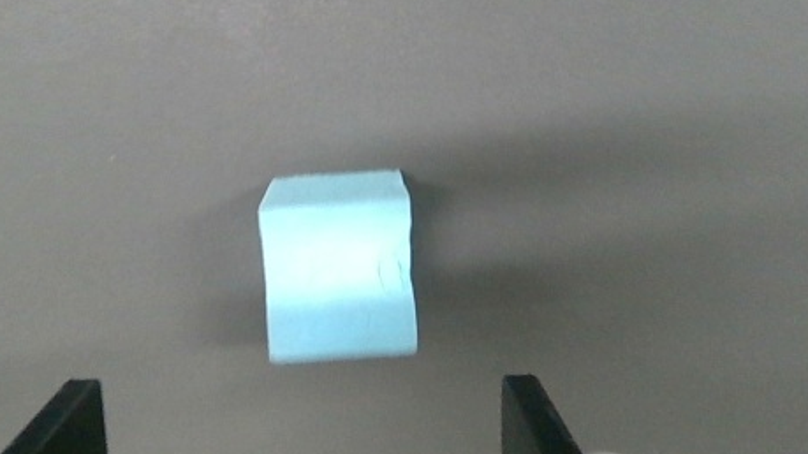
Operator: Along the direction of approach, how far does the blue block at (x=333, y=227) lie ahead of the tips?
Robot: around 9.1cm
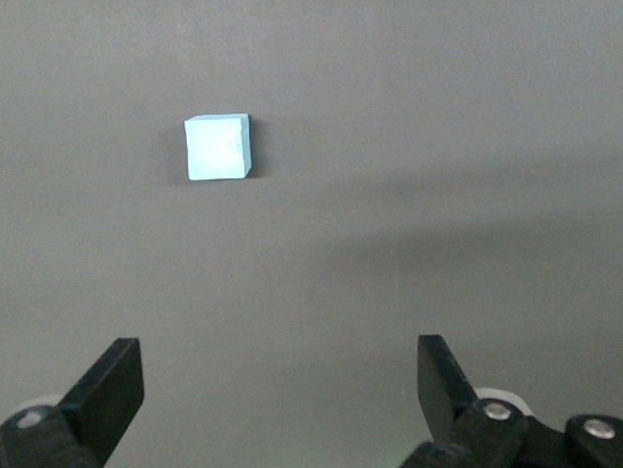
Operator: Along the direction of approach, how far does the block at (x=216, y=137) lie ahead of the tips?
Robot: around 32.9cm
